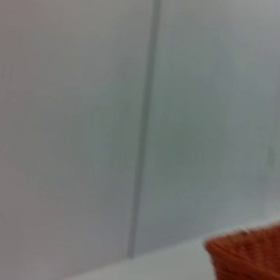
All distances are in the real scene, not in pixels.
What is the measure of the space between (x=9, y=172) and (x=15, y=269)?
0.387ft

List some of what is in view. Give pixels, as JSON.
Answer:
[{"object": "orange basket", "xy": [272, 254]}]

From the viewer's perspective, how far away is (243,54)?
1.989 ft

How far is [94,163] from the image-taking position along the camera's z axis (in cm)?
45.7

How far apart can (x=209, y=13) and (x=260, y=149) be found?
29.4 cm

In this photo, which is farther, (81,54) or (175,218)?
(175,218)

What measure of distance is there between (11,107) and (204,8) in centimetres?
32.3

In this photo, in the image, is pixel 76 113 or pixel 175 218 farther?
pixel 175 218

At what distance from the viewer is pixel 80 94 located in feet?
1.39

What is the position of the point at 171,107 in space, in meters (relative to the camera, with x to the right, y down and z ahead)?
(0.046, -0.048, 0.526)

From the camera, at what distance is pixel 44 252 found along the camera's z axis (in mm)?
434

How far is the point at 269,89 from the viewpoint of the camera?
67.5cm

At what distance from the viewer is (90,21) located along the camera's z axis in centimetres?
41.4

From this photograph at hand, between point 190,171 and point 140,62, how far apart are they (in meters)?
0.21

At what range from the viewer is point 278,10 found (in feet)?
2.11

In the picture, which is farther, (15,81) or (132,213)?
(132,213)

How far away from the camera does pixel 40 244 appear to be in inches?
16.86

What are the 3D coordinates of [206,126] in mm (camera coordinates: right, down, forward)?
(110, -23, 586)
